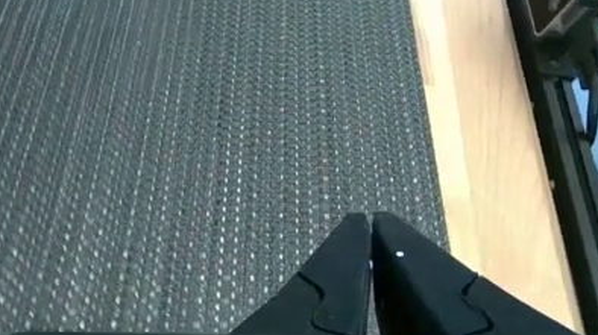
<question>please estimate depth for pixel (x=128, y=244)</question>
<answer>24.3cm</answer>
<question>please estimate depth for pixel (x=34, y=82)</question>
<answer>27.8cm</answer>
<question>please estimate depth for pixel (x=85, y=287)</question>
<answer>23.1cm</answer>
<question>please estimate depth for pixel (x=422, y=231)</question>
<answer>26.4cm</answer>
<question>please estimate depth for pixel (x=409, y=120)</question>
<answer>29.7cm</answer>
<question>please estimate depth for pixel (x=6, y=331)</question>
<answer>21.9cm</answer>
